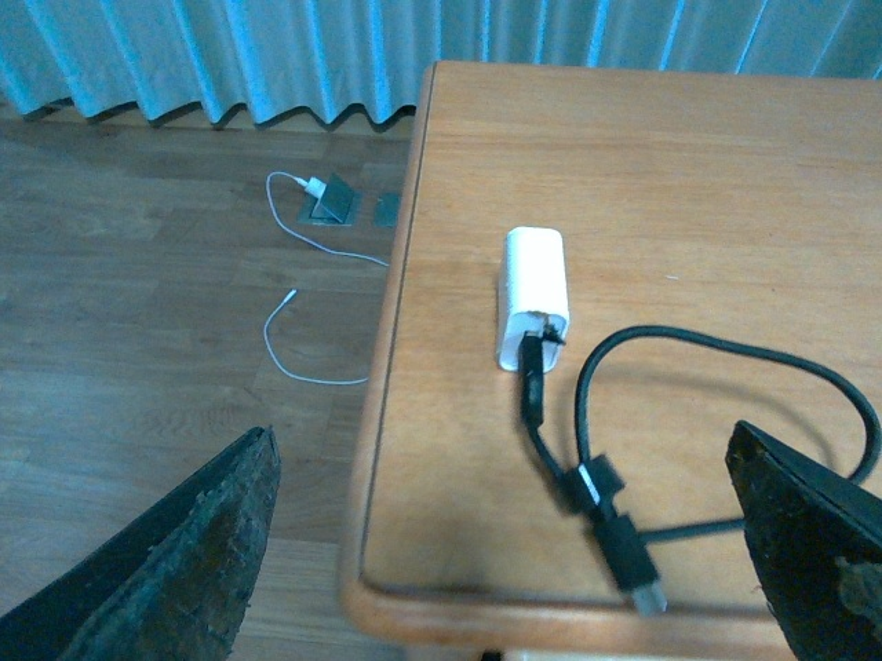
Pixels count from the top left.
**You're trying to reach the charger at (534, 295). Move left or right?**
Right

**How much further along its pointing direction must the tool tip go to reach the level of the charger at (534, 295)?**
0.111 m

